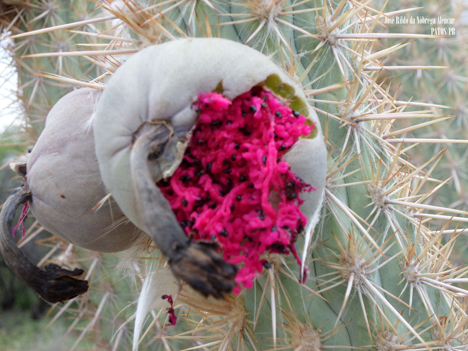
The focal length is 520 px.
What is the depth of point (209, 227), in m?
0.11
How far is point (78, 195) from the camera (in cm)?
12.7
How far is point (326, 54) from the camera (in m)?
0.15
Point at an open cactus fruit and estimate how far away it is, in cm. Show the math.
Location: (210, 157)
Edges: (156, 45), (304, 277)
Size in pixels = sqrt((304 - 156)**2 + (277 - 45)**2) = 275 px
Actual size ~ 5.8 cm
Depth = focal length * actual size / size in pixels = 520 * 5.8 / 275 = 11.0 cm
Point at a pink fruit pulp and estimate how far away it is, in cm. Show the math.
Location: (240, 179)
Edges: (239, 291), (240, 95)
Size in pixels = sqrt((240 - 239)**2 + (291 - 95)**2) = 196 px
Actual size ~ 4.2 cm
Depth = focal length * actual size / size in pixels = 520 * 4.2 / 196 = 11.1 cm
